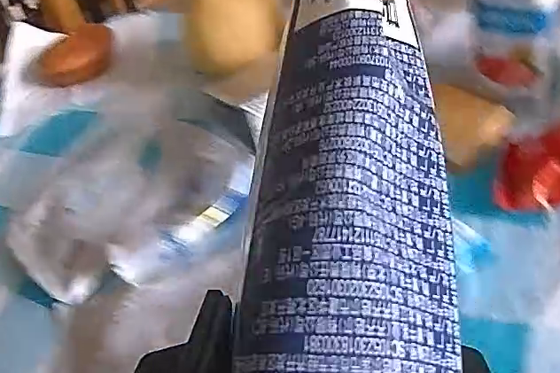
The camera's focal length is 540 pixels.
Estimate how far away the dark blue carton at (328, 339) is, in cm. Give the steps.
Actual size ≈ 3.6 cm
Endpoints: (235, 337), (461, 344)
Apparent size = √((461 - 235)² + (344 - 337)²) = 226 px
Depth = focal length × actual size / apparent size = 540 × 3.6 / 226 = 8.6 cm
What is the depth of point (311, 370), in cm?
7.4
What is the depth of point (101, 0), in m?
1.64
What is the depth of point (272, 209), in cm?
9.3
